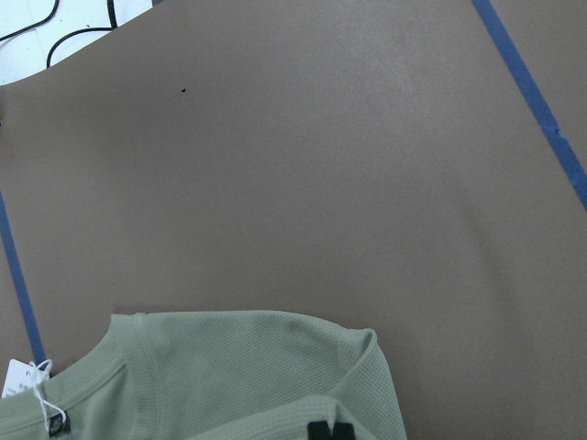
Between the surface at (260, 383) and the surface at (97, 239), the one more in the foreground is the surface at (260, 383).
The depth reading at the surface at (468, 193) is 27.3 centimetres.
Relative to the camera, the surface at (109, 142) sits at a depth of 33.8 centimetres.
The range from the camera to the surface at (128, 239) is 32.4 centimetres.
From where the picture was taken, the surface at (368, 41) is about 30.0 centimetres away.
